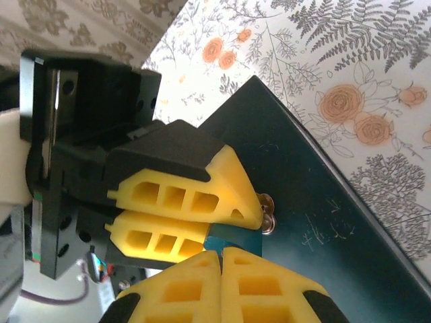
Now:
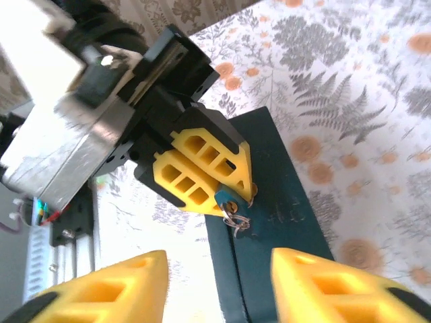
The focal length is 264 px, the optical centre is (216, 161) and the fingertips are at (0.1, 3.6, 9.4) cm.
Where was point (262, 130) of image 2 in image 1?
[259, 113]
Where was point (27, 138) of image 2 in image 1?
out of view
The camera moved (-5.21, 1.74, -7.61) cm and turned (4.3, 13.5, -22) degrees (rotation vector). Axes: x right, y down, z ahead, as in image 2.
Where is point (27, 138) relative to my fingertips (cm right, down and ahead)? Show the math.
In image 1: out of view, so can't triangulate
Depth by eye ≈ 10.2 cm
Right of the camera = (x - centre x) × depth / focal length = (27 - 216) × 10.2 / 264 = -7.3 cm
Down from the camera = (y - centre y) × depth / focal length = (138 - 161) × 10.2 / 264 = -0.9 cm
Offset = (right, down, depth) - fingertips = (-7.3, -0.9, 10.2) - (0.1, 3.6, 9.4) = (-7.4, -4.5, 0.8) cm
Would closing now pinch that exact spot? no
